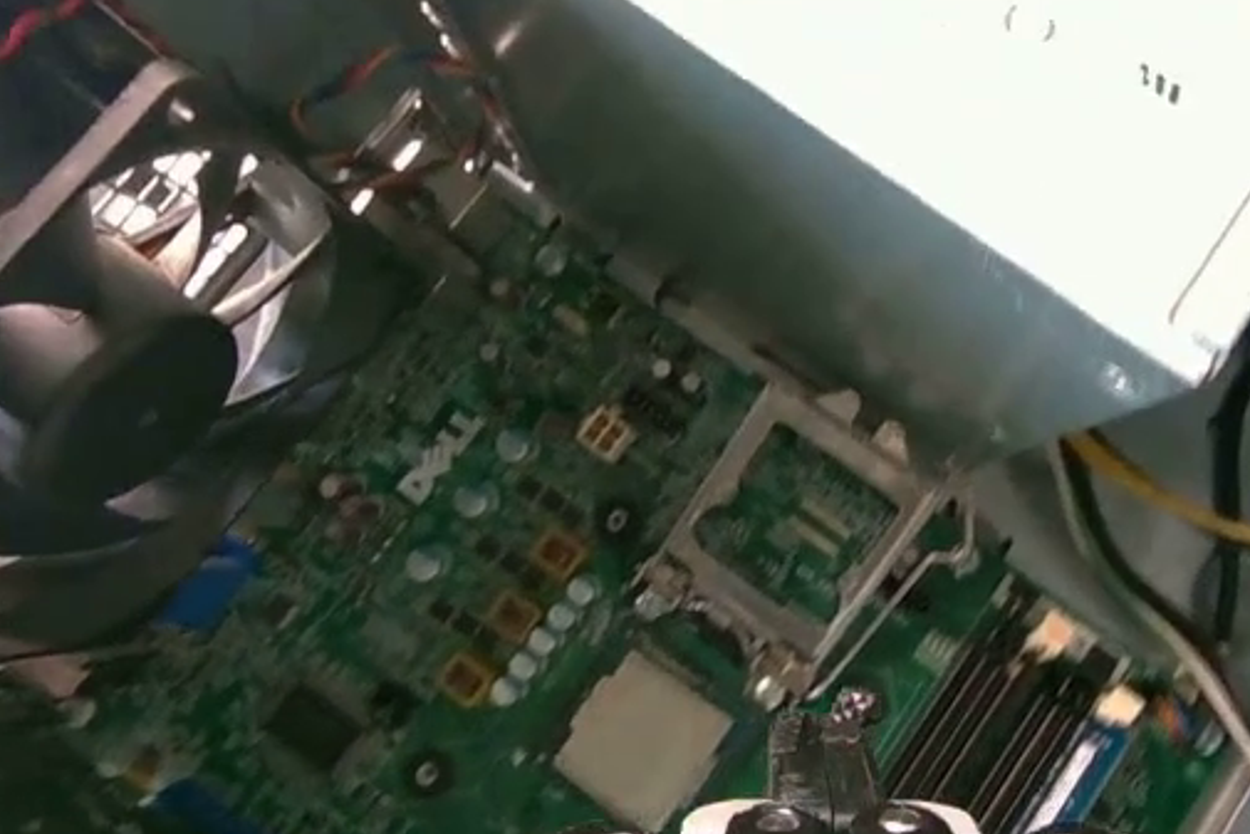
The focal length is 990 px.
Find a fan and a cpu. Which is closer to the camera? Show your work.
Fan: at (95, 379), depth ≈ 14.0 cm
Cpu: at (639, 733), depth ≈ 23.2 cm
Compare the depths: 14.0 < 23.2
Answer: fan
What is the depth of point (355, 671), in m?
0.239
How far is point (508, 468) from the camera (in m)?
0.249
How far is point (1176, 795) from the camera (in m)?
0.238
